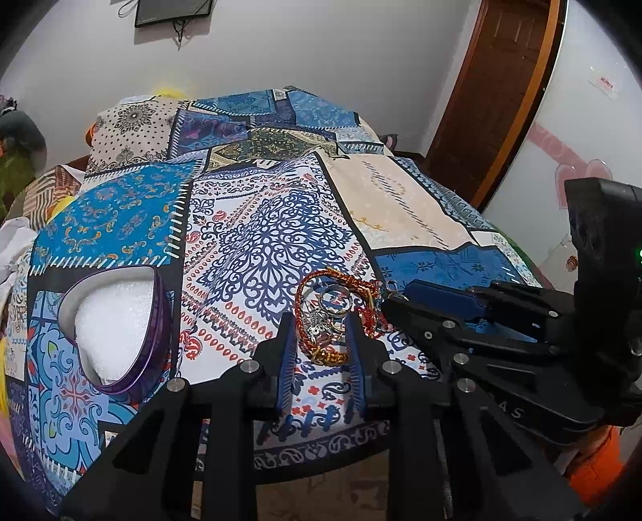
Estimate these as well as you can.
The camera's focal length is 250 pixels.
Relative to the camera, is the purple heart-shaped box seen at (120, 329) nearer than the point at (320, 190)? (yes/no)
yes
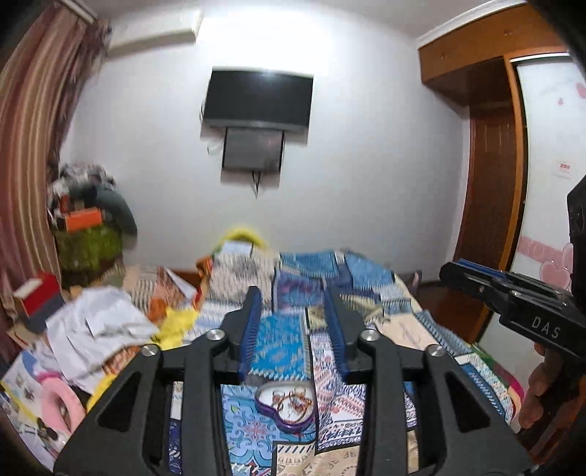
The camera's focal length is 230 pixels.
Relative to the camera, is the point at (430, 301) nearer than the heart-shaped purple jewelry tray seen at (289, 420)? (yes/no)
no
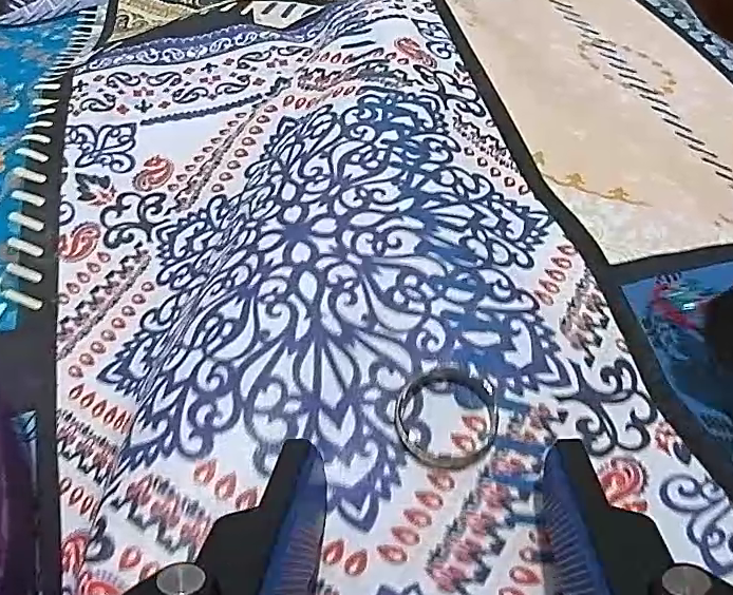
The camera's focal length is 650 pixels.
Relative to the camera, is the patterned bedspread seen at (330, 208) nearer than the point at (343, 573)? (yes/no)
no
